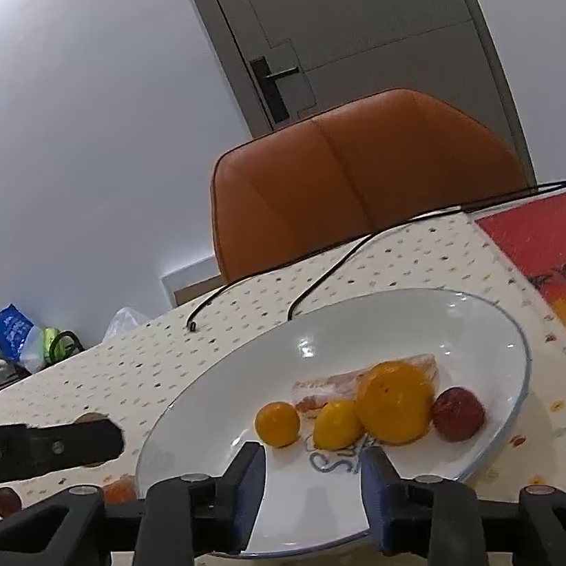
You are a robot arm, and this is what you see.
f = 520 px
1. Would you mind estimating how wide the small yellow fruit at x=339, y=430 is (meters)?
0.025
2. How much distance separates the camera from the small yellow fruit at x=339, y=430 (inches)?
10.1
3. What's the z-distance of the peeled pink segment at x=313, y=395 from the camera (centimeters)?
28.8
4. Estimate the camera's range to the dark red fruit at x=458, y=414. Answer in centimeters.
22.3
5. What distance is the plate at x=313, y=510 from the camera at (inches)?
9.1
